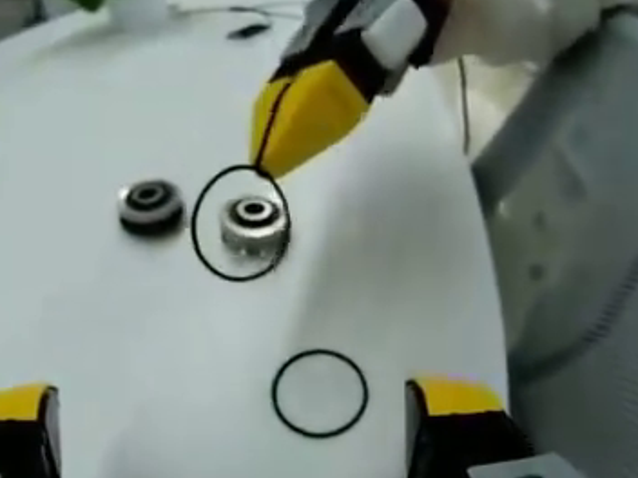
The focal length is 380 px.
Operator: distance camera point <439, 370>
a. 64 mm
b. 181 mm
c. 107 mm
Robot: b
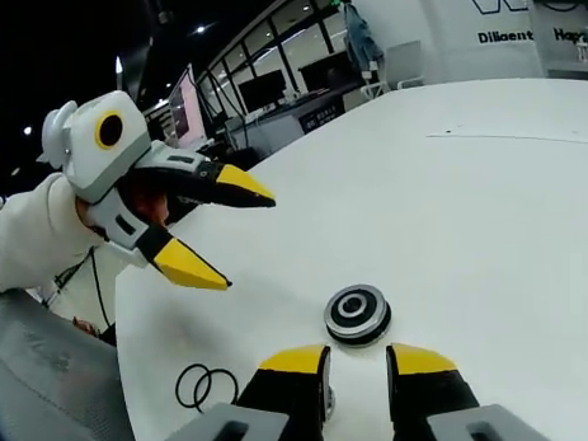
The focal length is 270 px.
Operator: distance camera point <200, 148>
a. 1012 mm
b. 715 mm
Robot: b
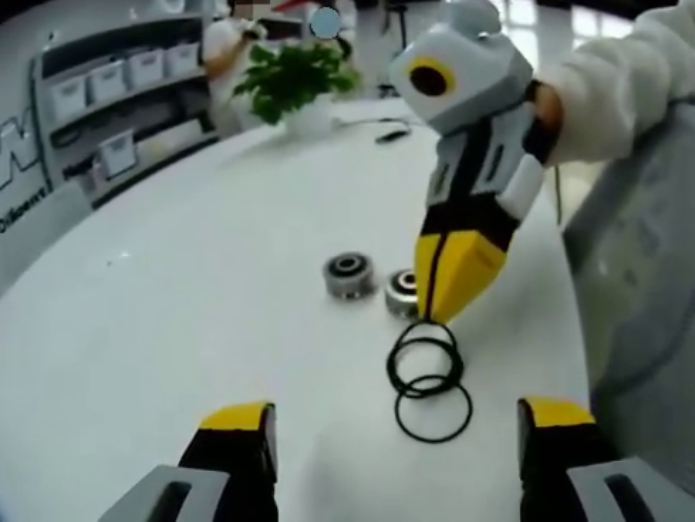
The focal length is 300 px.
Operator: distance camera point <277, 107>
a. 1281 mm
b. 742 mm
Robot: b
